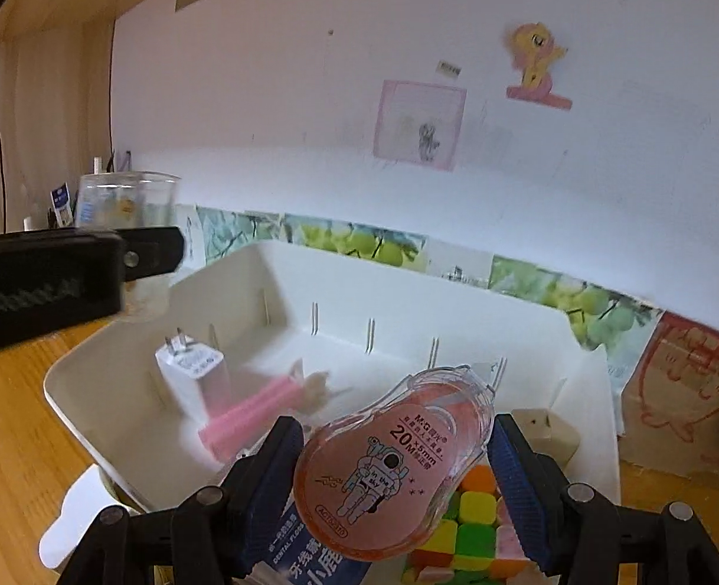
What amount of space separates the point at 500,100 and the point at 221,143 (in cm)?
30.5

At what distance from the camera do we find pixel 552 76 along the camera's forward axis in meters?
0.208

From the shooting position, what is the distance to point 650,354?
242 millimetres

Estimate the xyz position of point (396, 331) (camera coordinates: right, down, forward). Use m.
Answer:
(0.032, 0.033, 0.312)

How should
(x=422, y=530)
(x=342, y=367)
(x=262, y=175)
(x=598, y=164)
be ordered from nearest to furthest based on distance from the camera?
(x=422, y=530) < (x=598, y=164) < (x=342, y=367) < (x=262, y=175)

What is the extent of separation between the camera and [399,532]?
0.086 metres

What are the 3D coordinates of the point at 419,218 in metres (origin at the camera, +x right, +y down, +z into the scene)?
(0.051, -0.065, 0.309)

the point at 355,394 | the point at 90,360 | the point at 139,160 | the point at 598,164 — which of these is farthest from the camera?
the point at 139,160

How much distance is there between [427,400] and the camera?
0.347ft

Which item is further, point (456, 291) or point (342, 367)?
point (342, 367)

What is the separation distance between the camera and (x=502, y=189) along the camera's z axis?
0.264m

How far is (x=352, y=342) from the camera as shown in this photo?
0.339m

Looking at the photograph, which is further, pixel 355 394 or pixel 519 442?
pixel 355 394

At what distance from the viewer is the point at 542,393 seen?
26.4cm

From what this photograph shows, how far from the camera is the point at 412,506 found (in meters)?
0.090

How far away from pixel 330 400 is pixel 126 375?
0.161m

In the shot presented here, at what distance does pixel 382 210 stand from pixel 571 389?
0.219 meters

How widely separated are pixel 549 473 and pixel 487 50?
0.282 meters

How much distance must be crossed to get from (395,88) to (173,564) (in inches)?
12.65

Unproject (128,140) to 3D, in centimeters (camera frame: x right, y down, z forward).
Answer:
(-38.0, -25.4, 47.1)

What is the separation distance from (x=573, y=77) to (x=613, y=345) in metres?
0.224

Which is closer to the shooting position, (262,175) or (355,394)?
(355,394)

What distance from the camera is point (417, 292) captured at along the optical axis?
288mm
